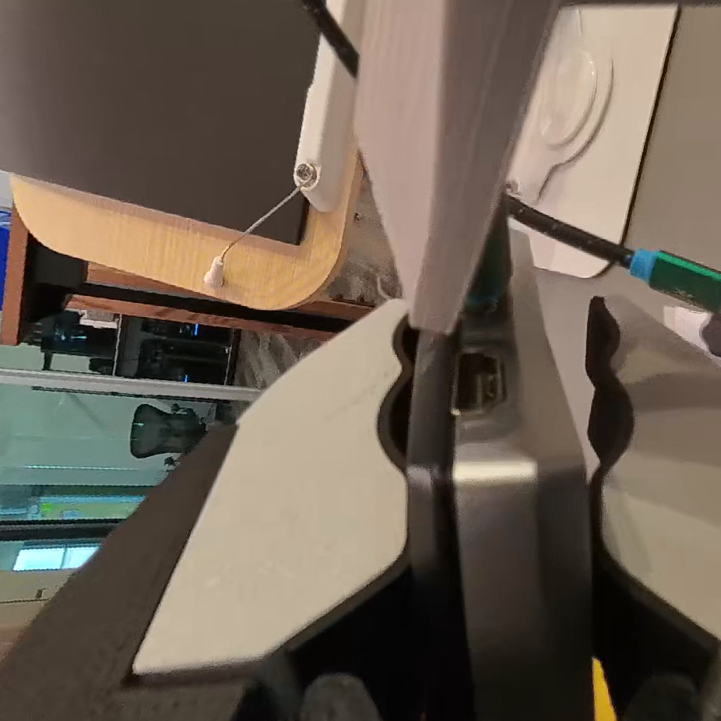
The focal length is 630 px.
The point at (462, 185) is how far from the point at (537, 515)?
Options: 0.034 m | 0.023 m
0.034 m

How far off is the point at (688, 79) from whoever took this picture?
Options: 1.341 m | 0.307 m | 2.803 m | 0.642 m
0.307 m

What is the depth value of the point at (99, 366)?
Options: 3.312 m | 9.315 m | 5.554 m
5.554 m

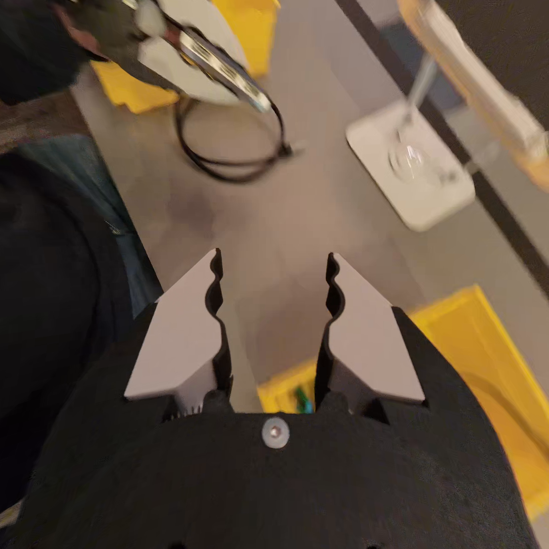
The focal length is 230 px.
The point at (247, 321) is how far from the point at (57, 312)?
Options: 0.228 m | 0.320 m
0.228 m

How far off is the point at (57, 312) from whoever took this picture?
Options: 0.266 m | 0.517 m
0.266 m

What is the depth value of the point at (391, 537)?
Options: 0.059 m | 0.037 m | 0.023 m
0.037 m

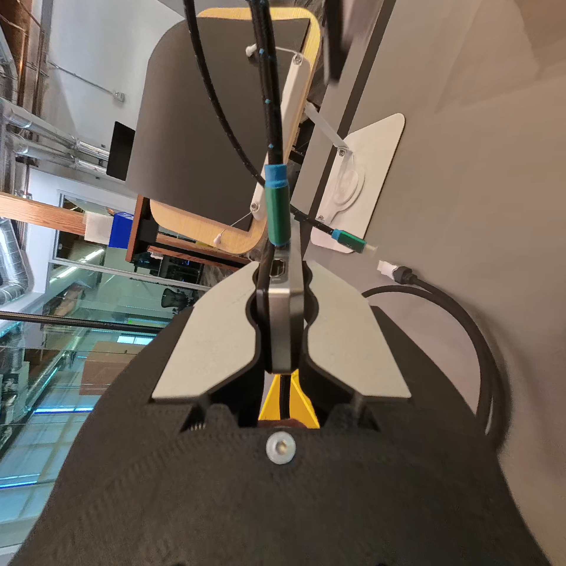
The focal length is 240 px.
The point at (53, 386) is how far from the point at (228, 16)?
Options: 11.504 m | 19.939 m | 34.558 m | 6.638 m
6.638 m

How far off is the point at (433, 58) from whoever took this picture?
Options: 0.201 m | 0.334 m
0.334 m

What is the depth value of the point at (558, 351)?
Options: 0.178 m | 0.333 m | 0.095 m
0.178 m

